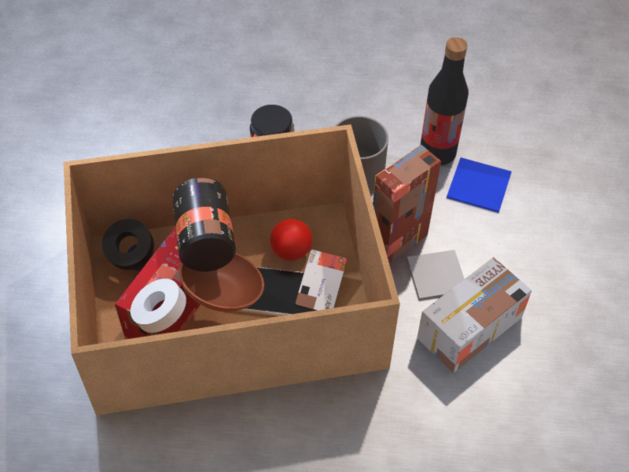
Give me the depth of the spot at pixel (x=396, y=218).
1.33 meters
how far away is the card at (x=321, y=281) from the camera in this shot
1.38 meters
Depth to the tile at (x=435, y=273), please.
1.41 meters
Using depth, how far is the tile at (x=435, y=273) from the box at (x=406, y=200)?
0.15 meters
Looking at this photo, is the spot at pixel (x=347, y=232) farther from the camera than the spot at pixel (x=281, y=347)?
Yes
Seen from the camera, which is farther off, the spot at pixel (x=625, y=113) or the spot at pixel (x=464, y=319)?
The spot at pixel (x=625, y=113)
